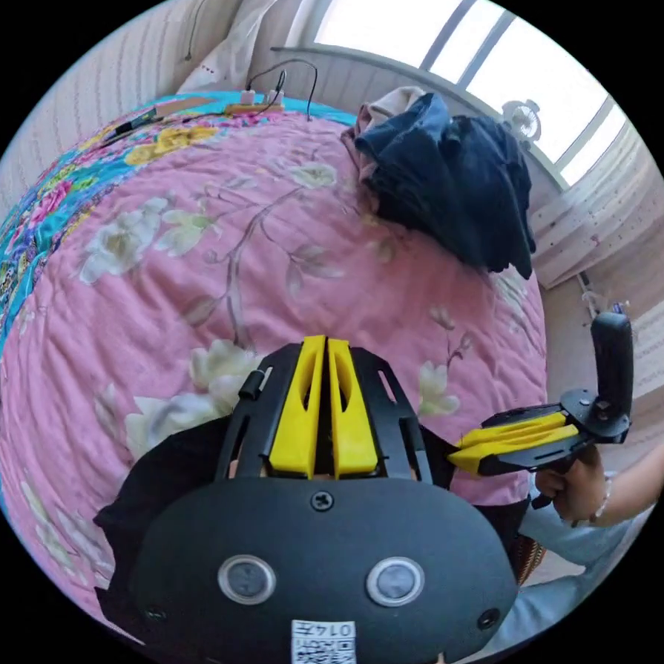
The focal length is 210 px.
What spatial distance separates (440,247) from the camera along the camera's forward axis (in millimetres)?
380

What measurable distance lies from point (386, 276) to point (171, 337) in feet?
0.988

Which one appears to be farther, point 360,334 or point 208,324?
point 360,334

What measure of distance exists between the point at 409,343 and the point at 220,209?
344 mm

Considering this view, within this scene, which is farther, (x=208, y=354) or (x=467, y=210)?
(x=467, y=210)

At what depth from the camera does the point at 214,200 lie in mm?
267

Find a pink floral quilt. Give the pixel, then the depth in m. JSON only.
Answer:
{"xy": [217, 256], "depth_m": 0.233}

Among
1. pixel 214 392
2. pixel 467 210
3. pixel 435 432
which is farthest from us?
pixel 467 210

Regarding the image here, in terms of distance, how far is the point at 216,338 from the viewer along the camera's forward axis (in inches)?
8.22

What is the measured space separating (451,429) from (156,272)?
434 millimetres

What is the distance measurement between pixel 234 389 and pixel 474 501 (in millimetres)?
363

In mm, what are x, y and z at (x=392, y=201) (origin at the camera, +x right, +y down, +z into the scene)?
(118, -254, 351)

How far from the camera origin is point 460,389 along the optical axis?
0.262 metres

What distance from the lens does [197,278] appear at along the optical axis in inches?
8.47

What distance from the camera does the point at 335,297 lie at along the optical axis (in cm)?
26.7

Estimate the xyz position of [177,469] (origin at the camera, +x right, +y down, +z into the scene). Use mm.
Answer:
(-150, 132, 142)

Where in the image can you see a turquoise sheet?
[31, 226]

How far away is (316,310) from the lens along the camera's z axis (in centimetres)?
25.2

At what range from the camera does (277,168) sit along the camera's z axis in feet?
1.155
